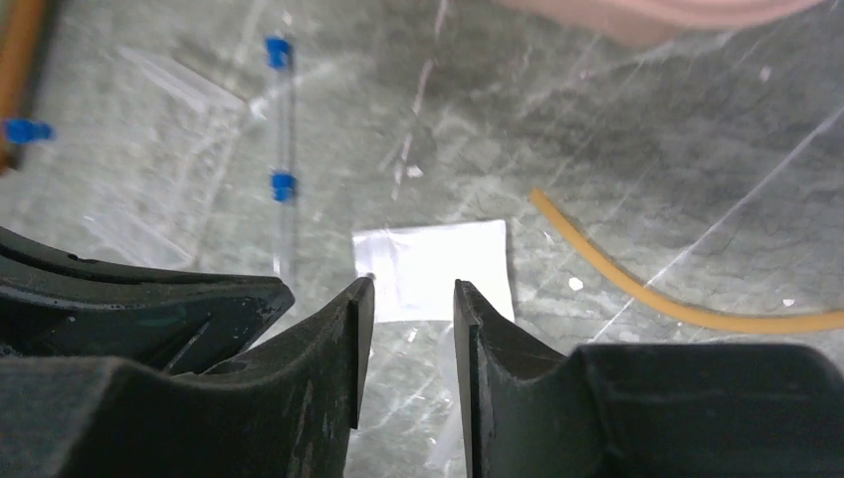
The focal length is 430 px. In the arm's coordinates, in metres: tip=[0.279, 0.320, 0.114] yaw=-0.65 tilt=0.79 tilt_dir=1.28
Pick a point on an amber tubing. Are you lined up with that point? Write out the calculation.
Amber tubing: at (816, 323)
Going straight down, the gripper lands at: (483, 244)
Offset right in the image: about 0.160 m
Offset up in the image: about -0.030 m
Image right, in the arm's axes = (cos(yaw), sin(yaw)) = (cos(-0.65), sin(-0.65)) = (0.796, -0.605)
Image up, in the arm's axes = (-sin(yaw), cos(yaw)) = (0.605, 0.796)
Move = offset right * image right + offset up * image up = 0.160 * (0.796, -0.605) + (-0.030) * (0.605, 0.796) = (0.109, -0.121) m
Target = tip + move = (0.279, 0.320) + (0.109, -0.121) = (0.388, 0.199) m
Distance to move = sqrt(0.109^2 + (-0.121)^2) = 0.163 m
Lined up (within 0.02 m)? 0.163 >= 0.02, so no
